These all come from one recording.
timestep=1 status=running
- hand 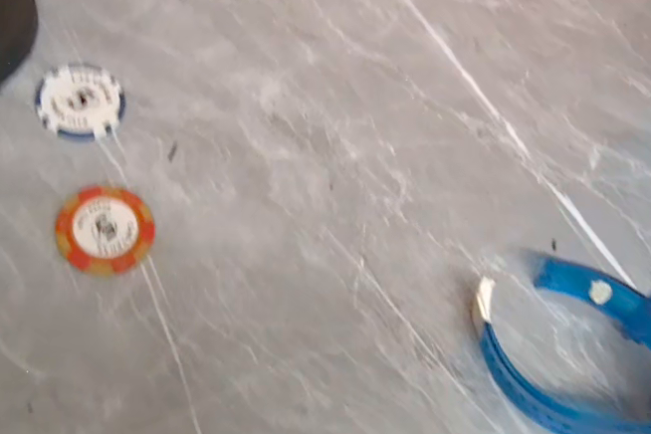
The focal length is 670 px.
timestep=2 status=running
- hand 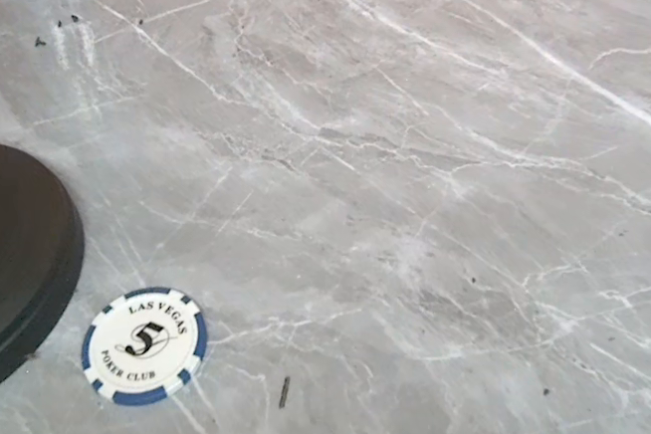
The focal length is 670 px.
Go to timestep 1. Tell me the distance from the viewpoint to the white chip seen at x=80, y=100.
Approximately 31.0 centimeters
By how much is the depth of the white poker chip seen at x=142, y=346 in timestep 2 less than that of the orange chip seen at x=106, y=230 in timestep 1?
6.4 centimeters
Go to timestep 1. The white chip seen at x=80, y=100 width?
Approximately 3.9 centimeters
